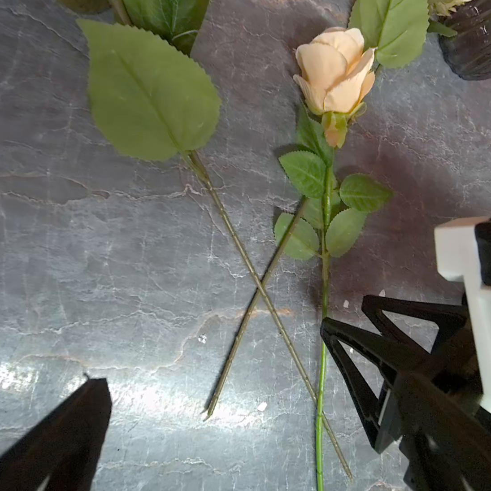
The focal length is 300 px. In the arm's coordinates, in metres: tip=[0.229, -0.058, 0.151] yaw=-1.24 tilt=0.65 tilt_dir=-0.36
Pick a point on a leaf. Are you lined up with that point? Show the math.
Leaf: at (154, 97)
Where the gripper would land if it went straight down: (170, 296)
Error right in the image ≈ -0.019 m
Error up in the image ≈ 0.115 m
Image right, in the arm's axes = (cos(yaw), sin(yaw)) = (cos(-1.24), sin(-1.24)) = (0.325, -0.946)
Image up, in the arm's axes = (-sin(yaw), cos(yaw)) = (0.946, 0.325)
Move = error right · image right + error up · image up = -0.019 · (0.325, -0.946) + 0.115 · (0.946, 0.325) = (0.103, 0.055) m
Goal = tip + move = (0.229, -0.058) + (0.103, 0.055) = (0.332, -0.003) m
Distance to move = √(0.103² + 0.055²) = 0.117 m
Lined up (within 0.02 m)? 0.117 ≥ 0.02, so no
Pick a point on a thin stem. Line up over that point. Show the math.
Thin stem: at (226, 219)
Where the gripper would land if it went straight down: (170, 296)
Error right in the image ≈ 0.044 m
Error up in the image ≈ 0.054 m
Image right, in the arm's axes = (cos(yaw), sin(yaw)) = (cos(-1.24), sin(-1.24)) = (0.325, -0.946)
Image up, in the arm's axes = (-sin(yaw), cos(yaw)) = (0.946, 0.325)
Move = error right · image right + error up · image up = 0.044 · (0.325, -0.946) + 0.054 · (0.946, 0.325) = (0.065, -0.024) m
Goal = tip + move = (0.229, -0.058) + (0.065, -0.024) = (0.294, -0.082) m
Distance to move = √(0.065² + (-0.024)²) = 0.069 m
Lined up before moving (within 0.02 m)? 0.069 ≥ 0.02, so no
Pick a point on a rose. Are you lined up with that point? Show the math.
Rose: at (336, 80)
Where the gripper would land if it went straight down: (170, 296)
Error right in the image ≈ 0.119 m
Error up in the image ≈ 0.154 m
Image right, in the arm's axes = (cos(yaw), sin(yaw)) = (cos(-1.24), sin(-1.24)) = (0.325, -0.946)
Image up, in the arm's axes = (-sin(yaw), cos(yaw)) = (0.946, 0.325)
Move = error right · image right + error up · image up = 0.119 · (0.325, -0.946) + 0.154 · (0.946, 0.325) = (0.184, -0.063) m
Goal = tip + move = (0.229, -0.058) + (0.184, -0.063) = (0.413, -0.121) m
Distance to move = √(0.184² + (-0.063)²) = 0.194 m
Lined up (within 0.02 m)? 0.194 ≥ 0.02, so no
